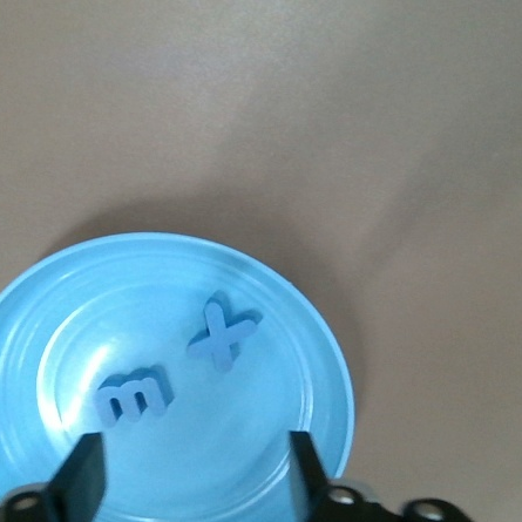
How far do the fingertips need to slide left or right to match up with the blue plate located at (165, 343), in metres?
Left: 0.020 m

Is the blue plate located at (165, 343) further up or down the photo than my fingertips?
Up

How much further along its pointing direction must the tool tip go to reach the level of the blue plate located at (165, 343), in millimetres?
78 mm

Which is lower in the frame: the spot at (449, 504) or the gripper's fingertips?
The spot at (449, 504)

